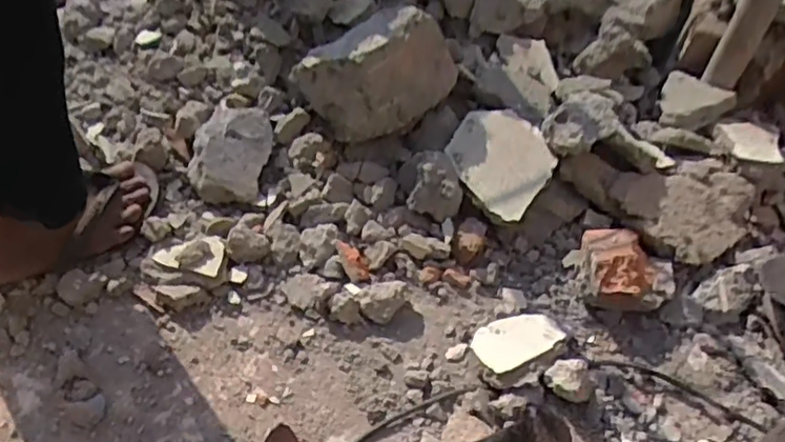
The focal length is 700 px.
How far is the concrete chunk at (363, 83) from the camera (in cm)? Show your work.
Edge pixels: (310, 107), (441, 30)
Real size: about 19.2 cm
Size in pixels = sqrt((441 - 310)^2 + (107 - 30)^2) = 152 px
Distance from the camera = focal length * real size / size in pixels = 700 * 19.2 / 152 = 88.4 cm
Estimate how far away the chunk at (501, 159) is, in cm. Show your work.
Edge pixels: (456, 129), (540, 192)
Real size: about 13.4 cm
Size in pixels = sqrt((540 - 456)^2 + (192 - 129)^2) = 105 px
Distance from the camera = focal length * real size / size in pixels = 700 * 13.4 / 105 = 89.3 cm
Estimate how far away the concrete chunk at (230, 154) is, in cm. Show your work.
Edge pixels: (221, 104), (221, 204)
Real size: about 13.0 cm
Size in pixels = 204 - 104 = 100 px
Distance from the camera = focal length * real size / size in pixels = 700 * 13.0 / 100 = 91.0 cm
